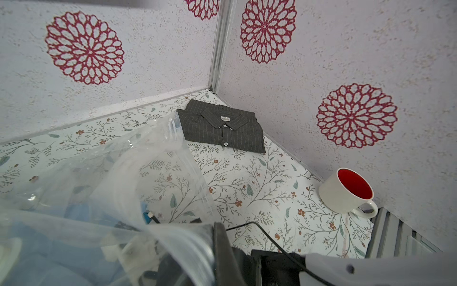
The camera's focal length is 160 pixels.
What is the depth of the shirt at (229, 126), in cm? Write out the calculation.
Physical size ≈ 28.4 cm
Opposite edges: (179, 118), (262, 132)
Size in pixels = √((262 − 179)² + (132 − 118)²) = 84 px
Distance from the camera = focal length × physical size / size in pixels = 160 × 28.4 / 84 = 54.1 cm
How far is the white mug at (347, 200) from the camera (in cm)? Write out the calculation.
Physical size ≈ 10.3 cm
Opposite edges: (336, 212), (367, 182)
Size in pixels = √((367 − 336)² + (212 − 182)²) = 43 px
Distance from the camera = focal length × physical size / size in pixels = 160 × 10.3 / 43 = 38.3 cm
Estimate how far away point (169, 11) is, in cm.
49.7
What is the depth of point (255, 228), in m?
0.36
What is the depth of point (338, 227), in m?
0.40
